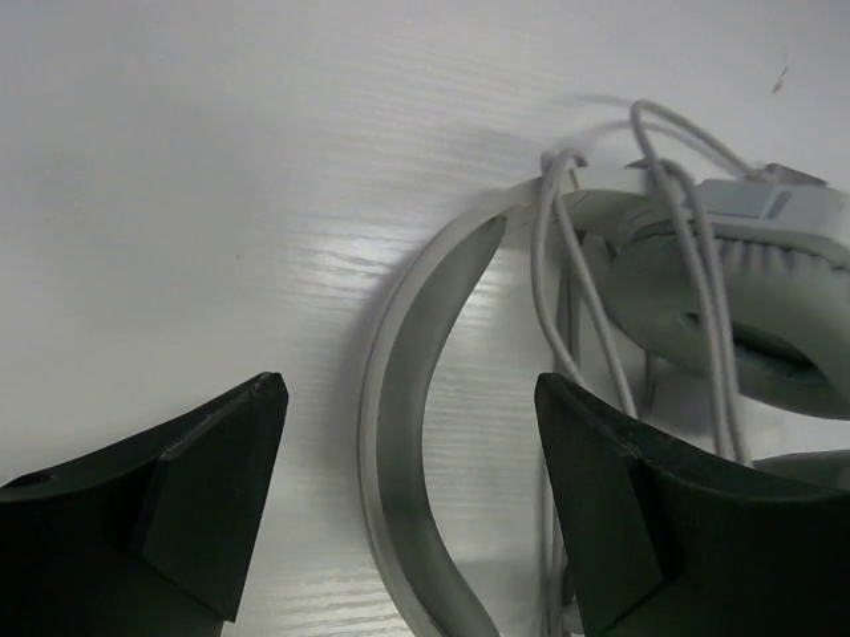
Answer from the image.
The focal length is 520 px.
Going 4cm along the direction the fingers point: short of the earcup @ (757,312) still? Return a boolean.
False
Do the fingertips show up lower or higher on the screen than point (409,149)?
In the image, the fingertips appear lower than point (409,149).
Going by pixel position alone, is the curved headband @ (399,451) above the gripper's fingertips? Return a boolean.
False.
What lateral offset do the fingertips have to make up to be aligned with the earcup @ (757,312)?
Around 10.5cm to the right.
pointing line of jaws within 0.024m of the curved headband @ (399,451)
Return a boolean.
False
